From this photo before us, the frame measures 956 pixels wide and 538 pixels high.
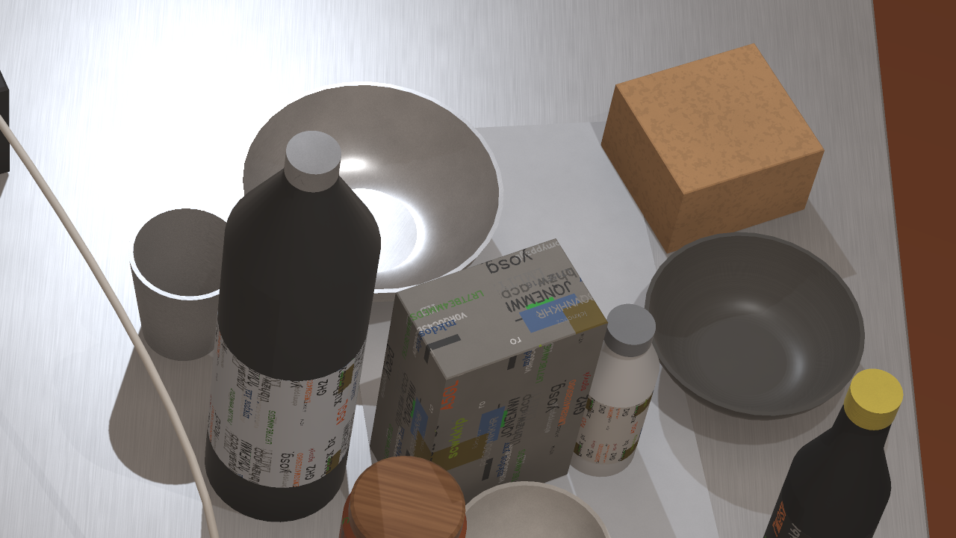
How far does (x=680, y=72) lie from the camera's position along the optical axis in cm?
201.6

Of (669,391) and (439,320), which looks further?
(669,391)

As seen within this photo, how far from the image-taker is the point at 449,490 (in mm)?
1732

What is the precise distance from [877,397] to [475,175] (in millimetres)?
405

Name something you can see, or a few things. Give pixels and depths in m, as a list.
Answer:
- cup (179, 268): 1.919 m
- bottle (618, 394): 1.823 m

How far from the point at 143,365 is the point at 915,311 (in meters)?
1.19

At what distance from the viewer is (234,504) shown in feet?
6.06

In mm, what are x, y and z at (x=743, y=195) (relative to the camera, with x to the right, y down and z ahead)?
(176, -49, 1992)

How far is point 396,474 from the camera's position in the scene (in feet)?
5.69

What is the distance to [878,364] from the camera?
197.6cm

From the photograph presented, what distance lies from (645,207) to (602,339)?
0.850 ft

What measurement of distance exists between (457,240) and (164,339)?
21.1 centimetres

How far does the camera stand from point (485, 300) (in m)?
1.76

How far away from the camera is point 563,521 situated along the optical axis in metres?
1.85

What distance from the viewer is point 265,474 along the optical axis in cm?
180.7

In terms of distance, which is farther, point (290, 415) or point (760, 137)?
point (760, 137)

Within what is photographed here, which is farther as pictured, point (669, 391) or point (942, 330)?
point (942, 330)

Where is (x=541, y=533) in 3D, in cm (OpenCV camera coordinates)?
(3.9, 16.3, 185.7)
